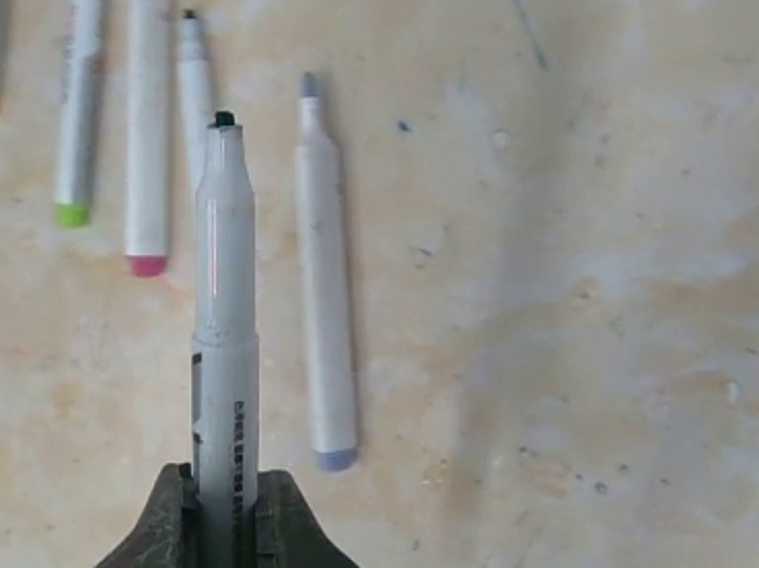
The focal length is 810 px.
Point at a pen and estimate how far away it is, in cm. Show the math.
Location: (328, 322)
Edge pixels: (312, 74), (336, 469)
Span in the image = sqrt((336 - 312)^2 + (469 - 74)^2) = 396 px
Real span ≈ 11.2 cm
Depth = focal length * real span / span in the image = 810 * 11.2 / 396 = 22.9 cm
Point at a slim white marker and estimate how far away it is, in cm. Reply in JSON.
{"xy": [227, 204], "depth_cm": 11.3}
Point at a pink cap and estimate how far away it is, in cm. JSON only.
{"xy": [145, 266], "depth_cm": 25.4}
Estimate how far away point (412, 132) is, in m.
0.218
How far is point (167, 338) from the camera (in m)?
0.265
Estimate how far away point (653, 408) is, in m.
0.202
